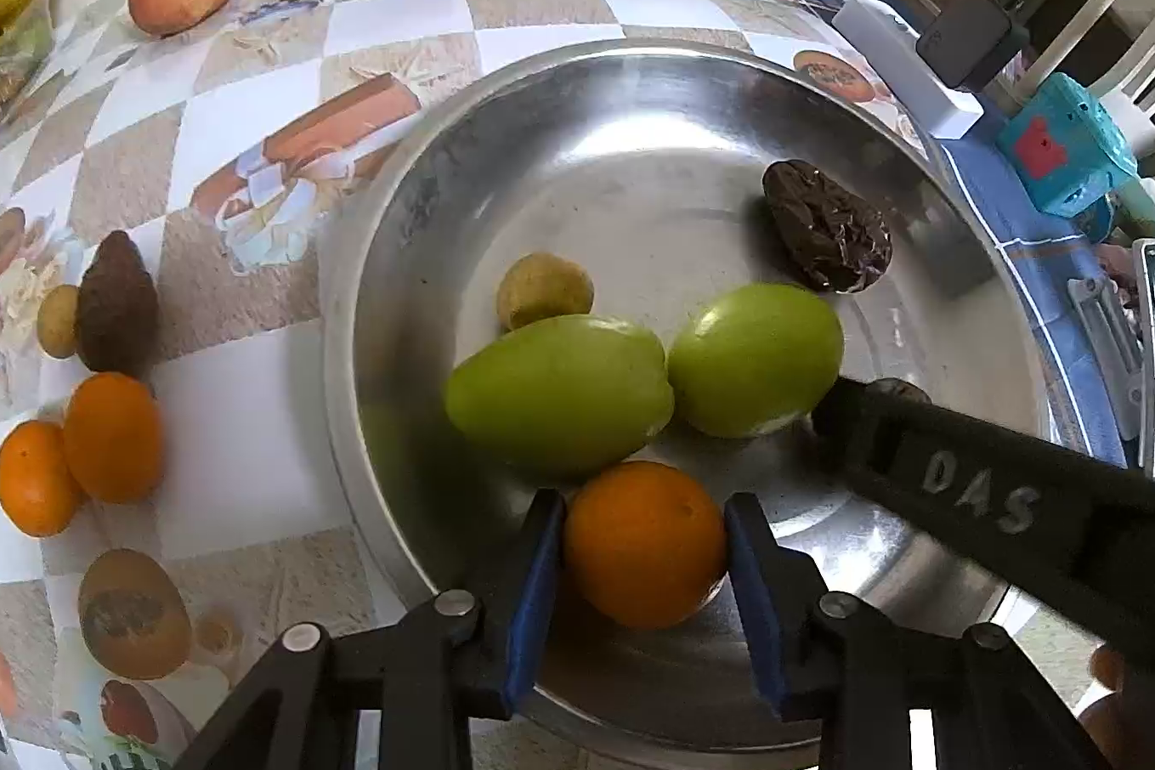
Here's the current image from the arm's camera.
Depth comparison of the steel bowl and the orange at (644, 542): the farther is the steel bowl.
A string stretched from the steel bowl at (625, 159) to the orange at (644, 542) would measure 0.134 m.
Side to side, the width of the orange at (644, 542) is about 0.034 m.
